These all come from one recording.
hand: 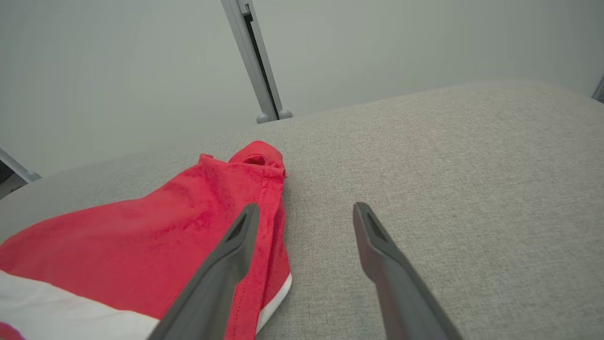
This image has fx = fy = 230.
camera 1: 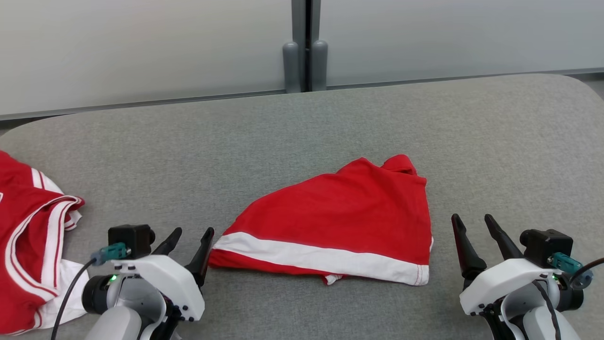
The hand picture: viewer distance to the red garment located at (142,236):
17.3cm
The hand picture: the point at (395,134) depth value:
26.9cm
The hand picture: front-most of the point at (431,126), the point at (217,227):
the point at (217,227)
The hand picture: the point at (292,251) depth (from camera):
17.6cm
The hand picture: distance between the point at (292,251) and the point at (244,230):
10.1cm
